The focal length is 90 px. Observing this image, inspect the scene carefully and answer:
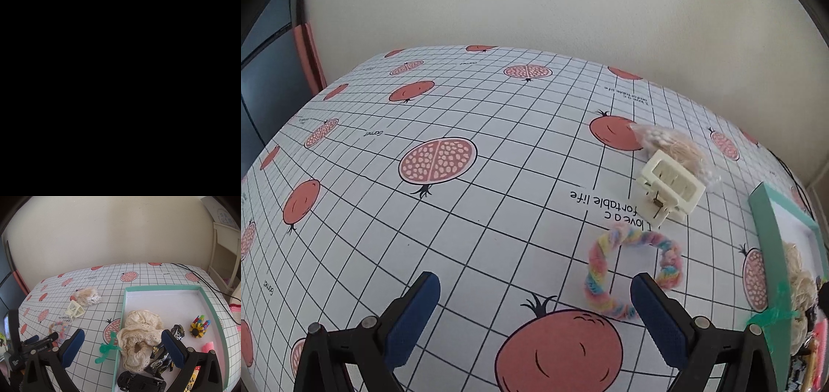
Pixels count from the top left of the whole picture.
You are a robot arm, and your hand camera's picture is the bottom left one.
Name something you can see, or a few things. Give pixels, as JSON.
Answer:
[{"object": "box", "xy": [210, 307]}]

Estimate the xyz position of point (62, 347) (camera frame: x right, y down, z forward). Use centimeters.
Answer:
(-5.3, 4.0, 6.3)

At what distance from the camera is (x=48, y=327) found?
22.8 cm

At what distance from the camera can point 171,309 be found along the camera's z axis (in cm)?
20.1

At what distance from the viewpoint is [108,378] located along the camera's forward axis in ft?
0.411

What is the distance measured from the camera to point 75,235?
0.379 meters

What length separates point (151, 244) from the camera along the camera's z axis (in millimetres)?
370

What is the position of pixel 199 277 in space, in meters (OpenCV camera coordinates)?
(0.318, -0.103, 0.271)

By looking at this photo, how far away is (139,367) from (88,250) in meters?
0.563

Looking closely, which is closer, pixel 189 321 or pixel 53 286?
pixel 189 321

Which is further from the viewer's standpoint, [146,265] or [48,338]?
[146,265]

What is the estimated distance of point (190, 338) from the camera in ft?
0.468

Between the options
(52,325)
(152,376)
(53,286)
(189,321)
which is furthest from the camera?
(53,286)

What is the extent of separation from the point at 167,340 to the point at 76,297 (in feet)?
0.875

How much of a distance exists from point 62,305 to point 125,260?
14.69 inches

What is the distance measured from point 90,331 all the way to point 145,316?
0.132 meters

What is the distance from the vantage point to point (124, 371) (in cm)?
13.0

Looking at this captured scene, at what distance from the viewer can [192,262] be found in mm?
364
